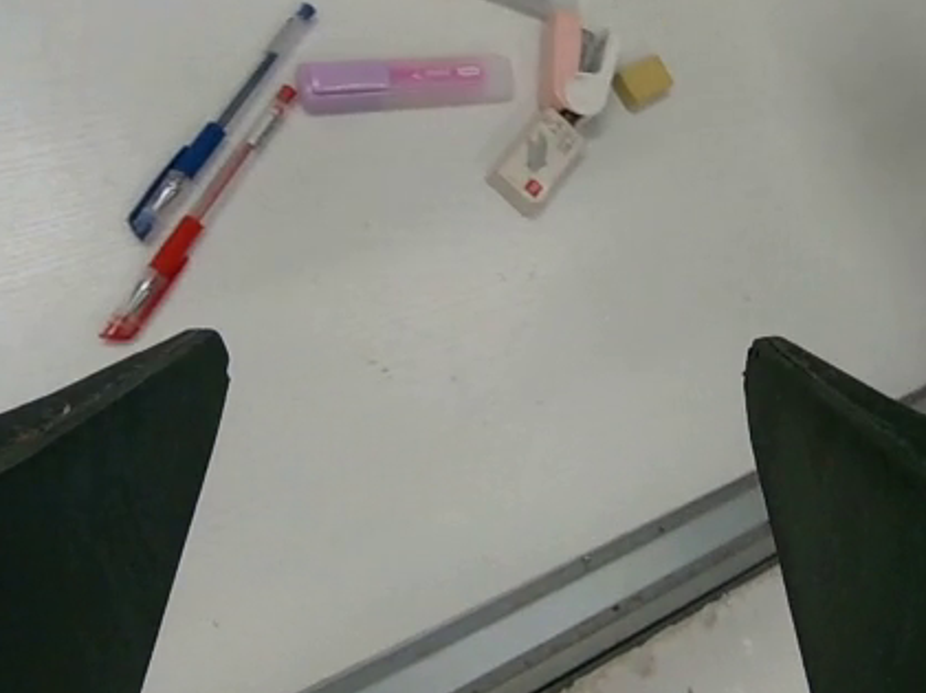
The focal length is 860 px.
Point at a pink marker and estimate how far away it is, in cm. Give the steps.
Position in the image: (368, 84)
Endpoints: (300, 89), (511, 77)
Apparent span = sqrt((511 - 300)^2 + (89 - 77)^2) = 211 px
Physical span ≈ 11.5 cm
Depth = focal length * physical span / apparent span = 860 * 11.5 / 211 = 46.9 cm
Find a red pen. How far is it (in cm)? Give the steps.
Position in the image: (172, 258)
Endpoints: (113, 342), (291, 86)
Apparent span = sqrt((291 - 113)^2 + (342 - 86)^2) = 312 px
Physical span ≈ 14.7 cm
Depth = focal length * physical span / apparent span = 860 * 14.7 / 312 = 40.5 cm
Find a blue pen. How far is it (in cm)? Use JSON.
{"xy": [177, 177], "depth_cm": 39.4}
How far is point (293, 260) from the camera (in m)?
0.41
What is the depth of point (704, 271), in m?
0.51
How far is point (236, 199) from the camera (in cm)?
41.0
